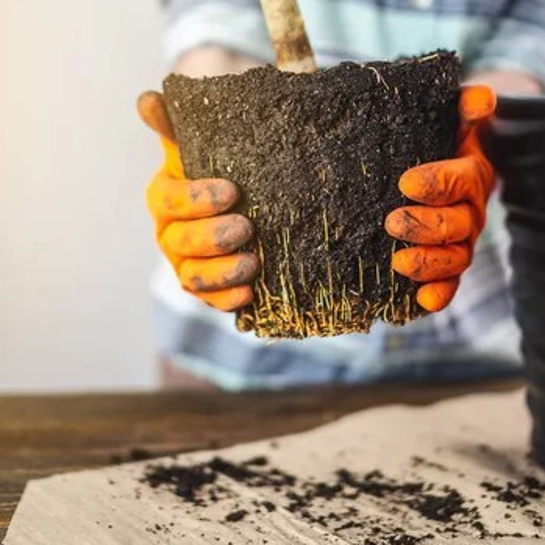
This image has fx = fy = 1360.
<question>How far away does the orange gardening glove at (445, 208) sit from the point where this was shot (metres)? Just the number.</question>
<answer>0.842</answer>
